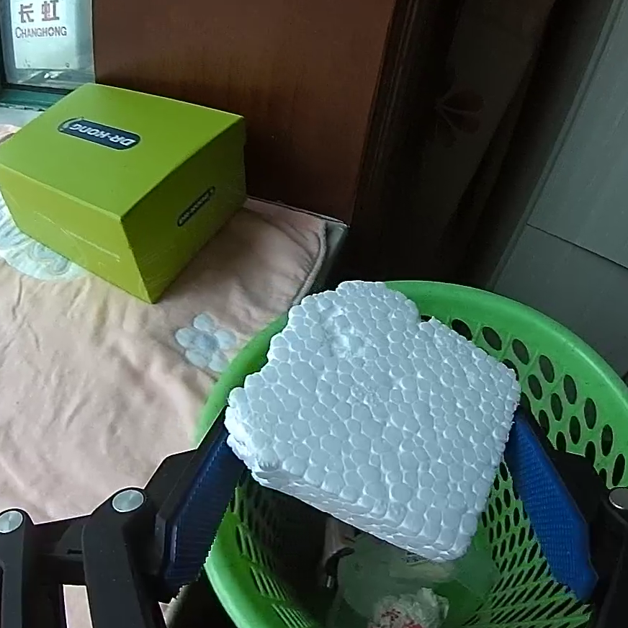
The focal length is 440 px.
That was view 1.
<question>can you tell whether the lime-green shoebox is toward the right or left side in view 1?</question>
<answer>left</answer>
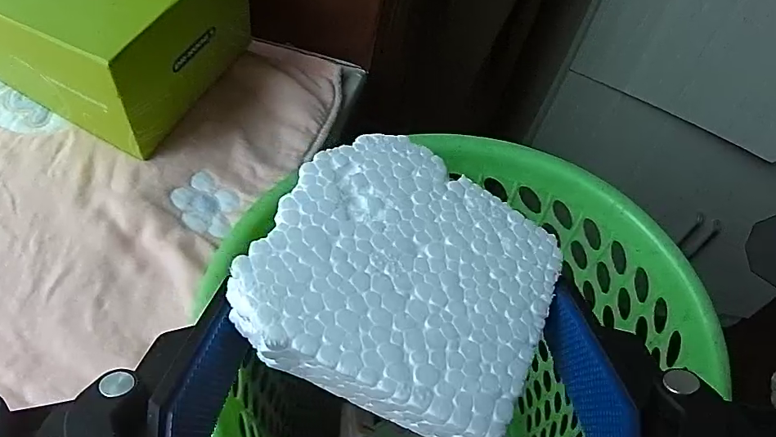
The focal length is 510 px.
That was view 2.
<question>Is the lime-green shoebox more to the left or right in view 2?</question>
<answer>left</answer>
